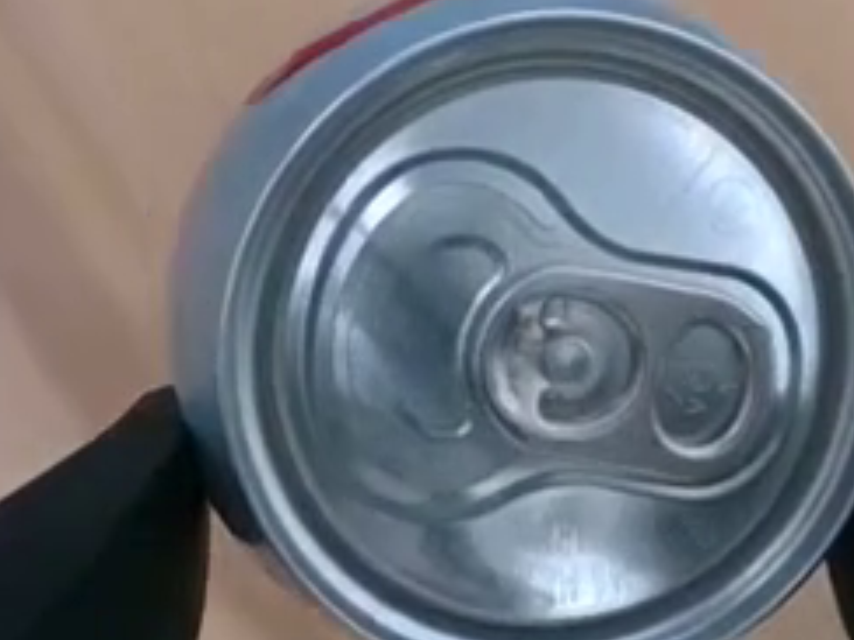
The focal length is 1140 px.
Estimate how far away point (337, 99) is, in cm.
8.7
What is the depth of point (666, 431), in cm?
9.0
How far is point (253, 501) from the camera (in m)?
0.088
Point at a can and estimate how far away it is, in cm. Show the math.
Location: (537, 302)
Edges: (323, 603), (746, 59)
Size in the image = √((746 − 323)² + (603 − 59)²) = 689 px
True size ≈ 5.4 cm
Distance from the camera = focal length × true size ÷ size in the image = 1140 × 5.4 ÷ 689 = 8.9 cm
